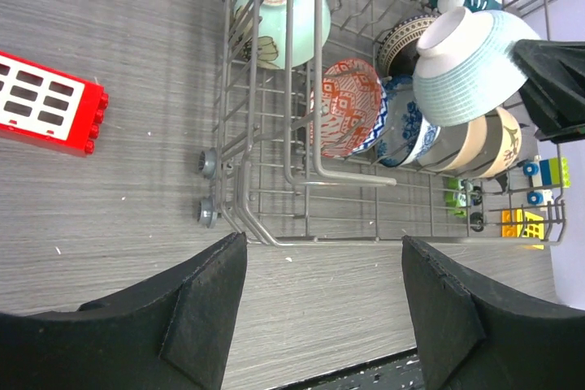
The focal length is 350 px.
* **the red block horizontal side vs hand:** left
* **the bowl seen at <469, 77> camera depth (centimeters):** 27
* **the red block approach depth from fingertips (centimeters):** 17
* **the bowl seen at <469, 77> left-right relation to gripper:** right
